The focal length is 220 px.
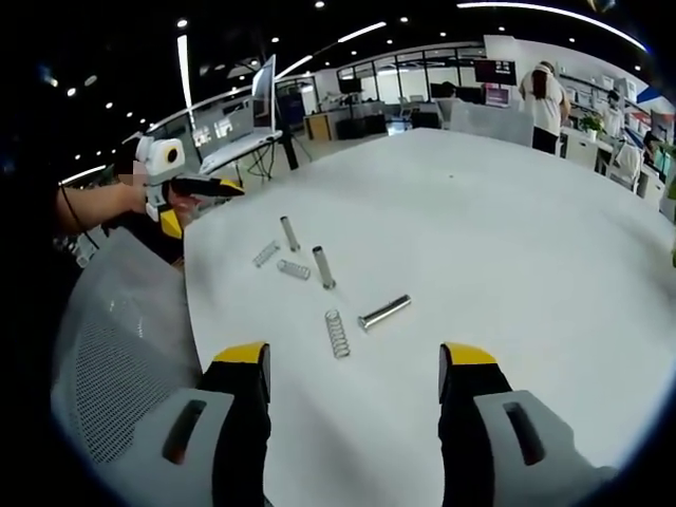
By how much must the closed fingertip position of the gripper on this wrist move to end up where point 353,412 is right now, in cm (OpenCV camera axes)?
(0.0, 7.5, 2.7)

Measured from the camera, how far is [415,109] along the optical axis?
376.4cm

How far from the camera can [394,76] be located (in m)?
4.281

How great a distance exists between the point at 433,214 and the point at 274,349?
1.045 feet

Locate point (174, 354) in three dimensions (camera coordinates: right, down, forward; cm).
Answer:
(-23.5, 14.1, 21.0)

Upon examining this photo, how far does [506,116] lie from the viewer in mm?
691

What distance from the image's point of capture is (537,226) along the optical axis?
0.935 feet

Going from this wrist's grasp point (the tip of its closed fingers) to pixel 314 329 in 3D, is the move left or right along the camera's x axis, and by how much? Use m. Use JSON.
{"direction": "left", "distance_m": 0.041}

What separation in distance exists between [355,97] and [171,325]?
563.2cm

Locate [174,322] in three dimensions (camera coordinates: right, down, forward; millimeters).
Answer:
(-270, 113, 257)

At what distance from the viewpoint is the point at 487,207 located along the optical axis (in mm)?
353

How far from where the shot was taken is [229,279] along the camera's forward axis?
0.324 m

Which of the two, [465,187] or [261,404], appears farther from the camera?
[465,187]

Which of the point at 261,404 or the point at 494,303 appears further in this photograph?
the point at 494,303

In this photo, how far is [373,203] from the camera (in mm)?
432

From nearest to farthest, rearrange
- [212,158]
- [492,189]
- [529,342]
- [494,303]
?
[529,342], [494,303], [492,189], [212,158]

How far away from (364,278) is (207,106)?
6390 millimetres

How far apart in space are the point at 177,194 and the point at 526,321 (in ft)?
1.651

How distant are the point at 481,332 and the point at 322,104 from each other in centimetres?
585.5

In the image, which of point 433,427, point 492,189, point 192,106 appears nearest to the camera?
point 433,427

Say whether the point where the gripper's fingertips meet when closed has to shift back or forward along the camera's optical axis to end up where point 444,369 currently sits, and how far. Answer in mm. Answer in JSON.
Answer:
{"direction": "back", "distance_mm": 42}

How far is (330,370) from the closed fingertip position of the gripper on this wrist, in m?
0.084

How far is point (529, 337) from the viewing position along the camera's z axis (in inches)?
6.26

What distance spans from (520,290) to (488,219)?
162mm

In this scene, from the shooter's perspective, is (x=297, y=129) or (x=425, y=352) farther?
(x=297, y=129)

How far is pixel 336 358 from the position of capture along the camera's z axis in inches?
7.77

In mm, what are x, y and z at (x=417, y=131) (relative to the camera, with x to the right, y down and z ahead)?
(363, -619, 1010)
